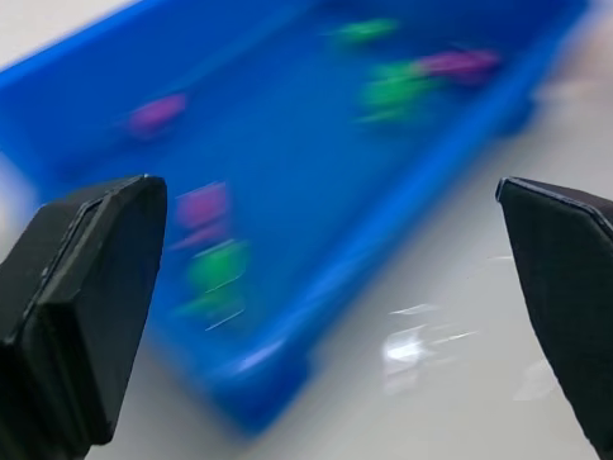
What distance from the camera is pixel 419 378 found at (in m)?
0.221

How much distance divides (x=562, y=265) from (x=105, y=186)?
2.91 inches

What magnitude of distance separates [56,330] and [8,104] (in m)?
0.223

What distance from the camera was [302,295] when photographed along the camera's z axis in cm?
18.3

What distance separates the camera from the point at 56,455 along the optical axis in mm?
65

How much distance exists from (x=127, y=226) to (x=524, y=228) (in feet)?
0.229

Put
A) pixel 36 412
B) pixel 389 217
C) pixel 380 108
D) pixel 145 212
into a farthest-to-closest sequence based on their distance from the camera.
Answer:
pixel 380 108 → pixel 389 217 → pixel 145 212 → pixel 36 412

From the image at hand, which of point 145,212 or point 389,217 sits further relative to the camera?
point 389,217

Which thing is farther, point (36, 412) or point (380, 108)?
point (380, 108)

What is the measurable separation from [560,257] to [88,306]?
0.071 meters

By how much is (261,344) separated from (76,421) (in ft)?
0.355

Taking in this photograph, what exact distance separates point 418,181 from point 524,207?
0.387 ft

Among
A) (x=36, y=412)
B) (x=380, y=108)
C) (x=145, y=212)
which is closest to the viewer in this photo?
(x=36, y=412)

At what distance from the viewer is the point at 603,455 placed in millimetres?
70

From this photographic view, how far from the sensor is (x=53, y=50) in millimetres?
238

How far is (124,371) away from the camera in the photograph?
0.244ft

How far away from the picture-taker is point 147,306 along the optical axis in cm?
8.6

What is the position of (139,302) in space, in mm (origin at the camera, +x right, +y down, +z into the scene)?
(-27, 12, 81)

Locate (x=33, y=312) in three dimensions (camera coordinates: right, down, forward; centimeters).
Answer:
(-3.1, 0.9, 5.7)

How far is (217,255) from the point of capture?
0.768 feet

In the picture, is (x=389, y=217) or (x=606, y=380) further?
(x=389, y=217)

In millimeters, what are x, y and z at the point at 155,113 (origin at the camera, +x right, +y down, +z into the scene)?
(-89, -68, 287)

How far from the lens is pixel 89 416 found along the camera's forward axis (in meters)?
0.067
